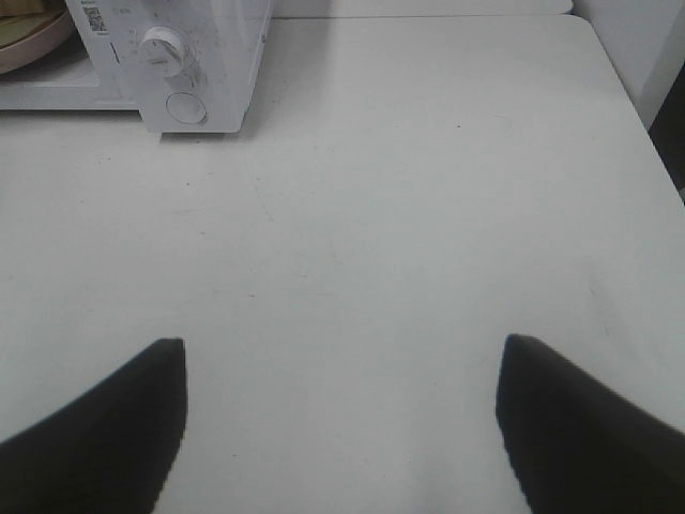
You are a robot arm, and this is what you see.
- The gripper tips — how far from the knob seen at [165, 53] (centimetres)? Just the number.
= 39.6
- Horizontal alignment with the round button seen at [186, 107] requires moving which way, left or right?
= left
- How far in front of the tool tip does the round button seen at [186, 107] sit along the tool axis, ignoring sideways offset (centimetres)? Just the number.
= 41.5
